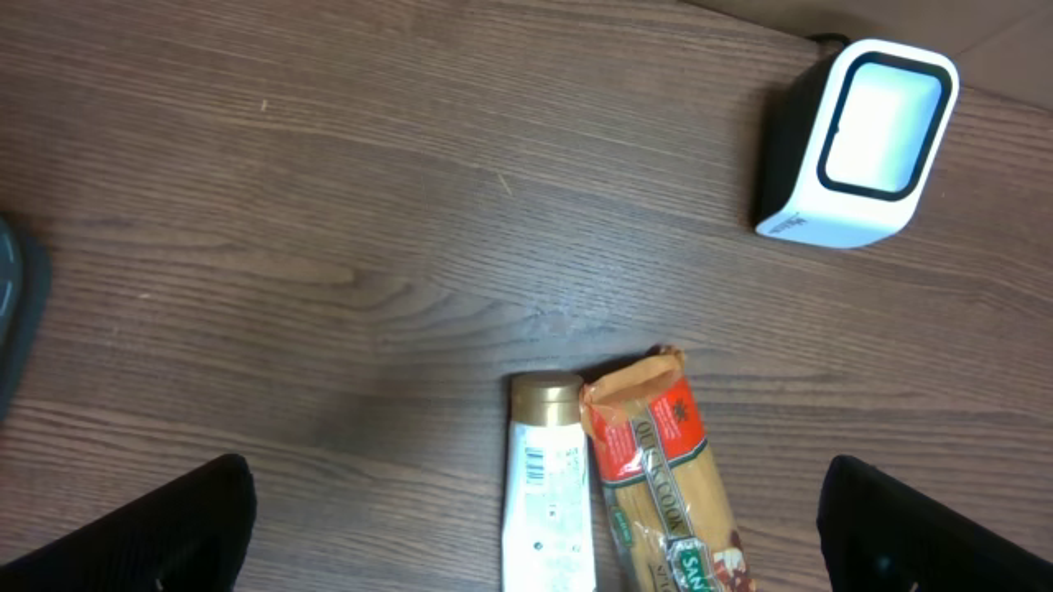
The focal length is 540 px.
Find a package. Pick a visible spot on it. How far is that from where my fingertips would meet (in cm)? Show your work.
Where the fingertips would meet: pixel (523, 486), depth ≈ 9.5 cm
Package: pixel (670, 517), depth ≈ 34.7 cm
Forward = object depth − fingertip depth = 34.7 − 9.5 = 25.2 cm
Right of the fingertips ≈ 9.3 cm
Down from the fingertips ≈ 11.0 cm
Total distance = √(forward² + right² + down²) = √(25.2² + 9.3² + 11.0²) = 29.0 cm
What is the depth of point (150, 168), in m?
0.354
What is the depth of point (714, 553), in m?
0.348
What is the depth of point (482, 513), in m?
0.371
